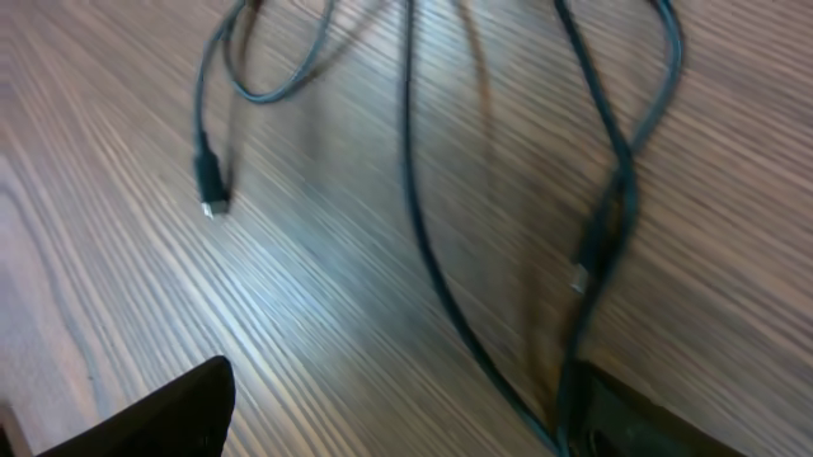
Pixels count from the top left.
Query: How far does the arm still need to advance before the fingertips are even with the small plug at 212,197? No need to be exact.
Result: 12 cm
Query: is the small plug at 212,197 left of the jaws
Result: yes
